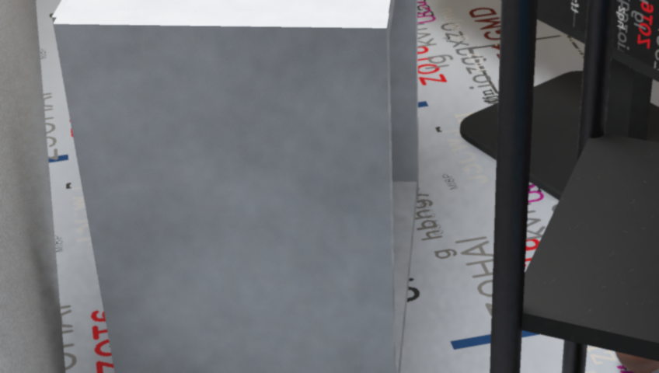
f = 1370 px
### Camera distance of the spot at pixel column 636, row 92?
~118.4cm.

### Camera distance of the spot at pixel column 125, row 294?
~91.2cm.

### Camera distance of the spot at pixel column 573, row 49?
~139.1cm.

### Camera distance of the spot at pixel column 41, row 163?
~113.7cm.

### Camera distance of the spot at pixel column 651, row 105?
~127.7cm.

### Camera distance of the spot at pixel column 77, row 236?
~116.1cm.

